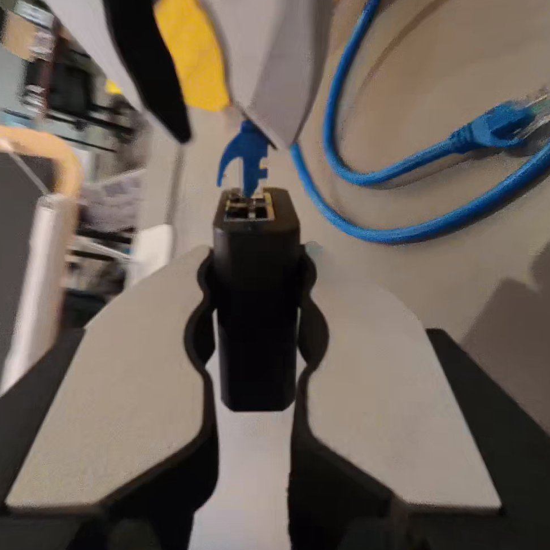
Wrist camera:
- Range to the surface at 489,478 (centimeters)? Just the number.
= 6.6
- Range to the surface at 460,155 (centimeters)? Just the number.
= 18.9
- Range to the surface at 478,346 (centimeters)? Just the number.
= 16.7
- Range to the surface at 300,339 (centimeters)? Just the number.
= 10.4
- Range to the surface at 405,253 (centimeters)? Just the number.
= 20.6
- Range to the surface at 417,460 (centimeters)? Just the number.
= 6.8
